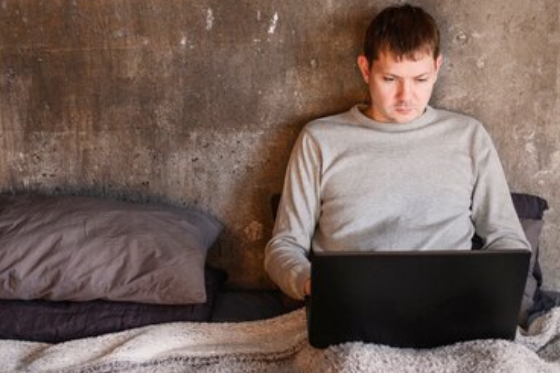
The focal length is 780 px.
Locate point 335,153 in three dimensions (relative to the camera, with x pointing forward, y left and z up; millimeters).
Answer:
(2148, -151, 91)

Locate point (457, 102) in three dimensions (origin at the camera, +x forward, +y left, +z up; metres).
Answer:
(2.29, -0.51, 0.24)

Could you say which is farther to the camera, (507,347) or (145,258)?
(145,258)

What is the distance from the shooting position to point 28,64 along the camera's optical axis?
225 centimetres

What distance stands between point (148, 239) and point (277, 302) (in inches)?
17.9

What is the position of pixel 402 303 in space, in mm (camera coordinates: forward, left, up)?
(1500, -234, -225)

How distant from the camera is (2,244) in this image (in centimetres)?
199

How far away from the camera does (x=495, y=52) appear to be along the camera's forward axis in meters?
2.27

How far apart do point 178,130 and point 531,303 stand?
1.10 m

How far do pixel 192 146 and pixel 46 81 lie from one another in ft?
1.54

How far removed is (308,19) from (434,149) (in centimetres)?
51

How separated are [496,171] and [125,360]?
1.11 m

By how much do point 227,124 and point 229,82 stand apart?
4.7 inches

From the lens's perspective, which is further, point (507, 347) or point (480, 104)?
point (480, 104)

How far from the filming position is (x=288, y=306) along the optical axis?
7.45ft

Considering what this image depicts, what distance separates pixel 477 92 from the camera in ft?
7.51

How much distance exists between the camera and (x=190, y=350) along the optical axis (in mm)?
1807

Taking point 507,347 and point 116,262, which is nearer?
point 507,347

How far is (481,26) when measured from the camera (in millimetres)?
2247

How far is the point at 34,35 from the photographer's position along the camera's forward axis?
7.31 feet

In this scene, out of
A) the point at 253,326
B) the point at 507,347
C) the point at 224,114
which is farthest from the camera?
the point at 224,114

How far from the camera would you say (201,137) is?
2306mm

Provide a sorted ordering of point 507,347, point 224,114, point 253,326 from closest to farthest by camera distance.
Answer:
point 507,347, point 253,326, point 224,114
